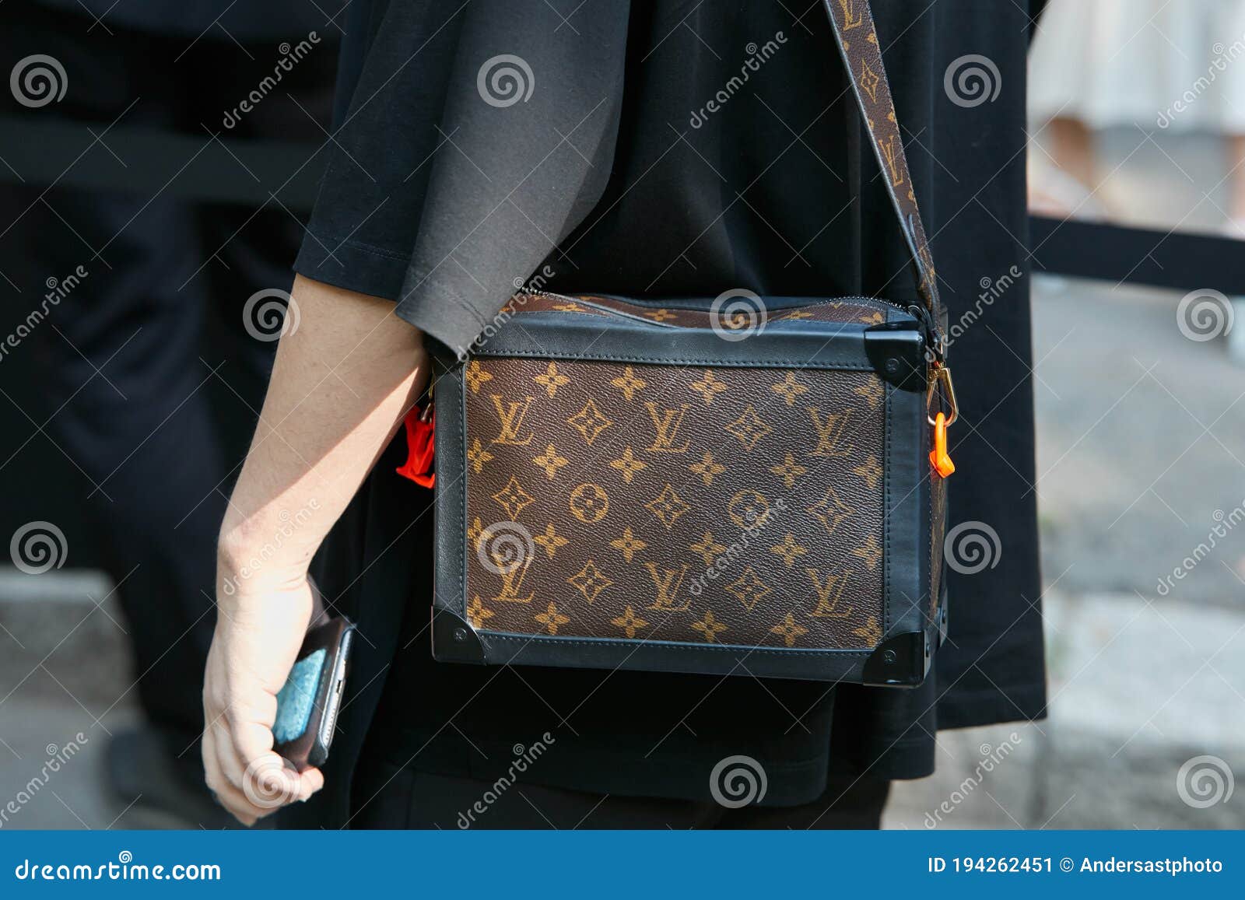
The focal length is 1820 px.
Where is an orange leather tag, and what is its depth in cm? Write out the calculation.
Pixel: (420, 447)
Edges: (419, 485), (420, 408)
Apparent size = √((420 − 419)² + (485 − 408)²) = 77 px
Real size ≈ 3.9 cm
Distance from the camera = focal length × real size / apparent size = 1820 × 3.9 / 77 = 92.2 cm
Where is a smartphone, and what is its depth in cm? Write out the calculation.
Pixel: (314, 695)
Edges: (294, 767), (338, 616)
Apparent size = √((338 − 294)² + (767 − 616)²) = 157 px
Real size ≈ 8.1 cm
Distance from the camera = focal length × real size / apparent size = 1820 × 8.1 / 157 = 93.9 cm
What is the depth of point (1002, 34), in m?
1.037
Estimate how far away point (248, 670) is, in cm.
91.5
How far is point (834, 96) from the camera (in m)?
0.926
